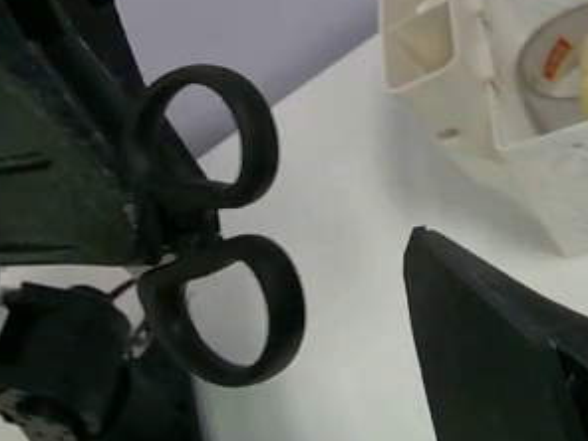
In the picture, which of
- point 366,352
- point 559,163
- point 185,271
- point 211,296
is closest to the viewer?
point 185,271

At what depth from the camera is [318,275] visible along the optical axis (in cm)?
56.0

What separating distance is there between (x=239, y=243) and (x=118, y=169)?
33mm

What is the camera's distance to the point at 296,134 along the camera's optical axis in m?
0.668

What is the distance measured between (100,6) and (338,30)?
1.719ft

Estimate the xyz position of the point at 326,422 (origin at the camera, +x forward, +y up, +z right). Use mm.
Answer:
(484, -120, 19)

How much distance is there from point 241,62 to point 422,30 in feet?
0.909

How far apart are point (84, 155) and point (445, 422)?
85 millimetres

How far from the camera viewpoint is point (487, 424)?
111 millimetres

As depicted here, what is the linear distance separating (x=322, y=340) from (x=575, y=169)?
0.200 meters

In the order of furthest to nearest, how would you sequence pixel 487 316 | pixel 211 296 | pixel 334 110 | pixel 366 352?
pixel 334 110 > pixel 211 296 > pixel 366 352 > pixel 487 316

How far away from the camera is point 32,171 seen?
0.174m

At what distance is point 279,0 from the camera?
67.2 centimetres

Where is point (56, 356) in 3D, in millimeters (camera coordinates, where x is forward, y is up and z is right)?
(439, -76, -133)

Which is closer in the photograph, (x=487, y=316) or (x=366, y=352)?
(x=487, y=316)

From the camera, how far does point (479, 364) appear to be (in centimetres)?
11.3

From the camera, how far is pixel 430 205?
540mm

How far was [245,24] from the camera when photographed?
67.8 centimetres

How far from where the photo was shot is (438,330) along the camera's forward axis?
135mm

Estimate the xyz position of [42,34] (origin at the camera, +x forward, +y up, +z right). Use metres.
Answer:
(0.189, 0.046, -0.063)

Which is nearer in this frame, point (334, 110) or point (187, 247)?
point (187, 247)

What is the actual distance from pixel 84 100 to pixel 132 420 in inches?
13.79

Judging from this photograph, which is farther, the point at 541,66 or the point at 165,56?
the point at 165,56
